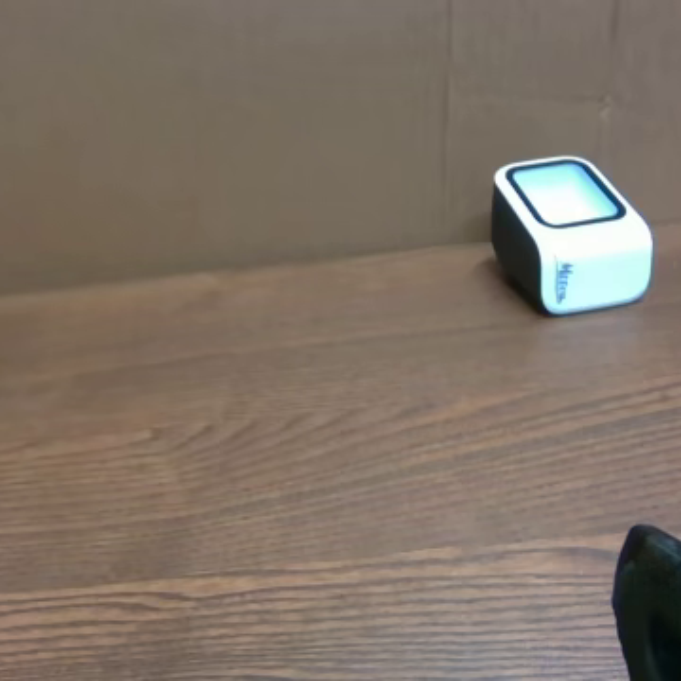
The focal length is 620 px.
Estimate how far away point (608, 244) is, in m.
0.456
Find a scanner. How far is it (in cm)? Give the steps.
Pixel: (574, 235)
Opposite edges: (490, 236), (651, 236)
Apparent span = 651 - 490 = 161 px
True span ≈ 12.3 cm
Distance from the camera = focal length × true span / apparent span = 620 × 12.3 / 161 = 47.4 cm
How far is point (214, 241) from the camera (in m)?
0.626
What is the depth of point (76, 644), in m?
0.275
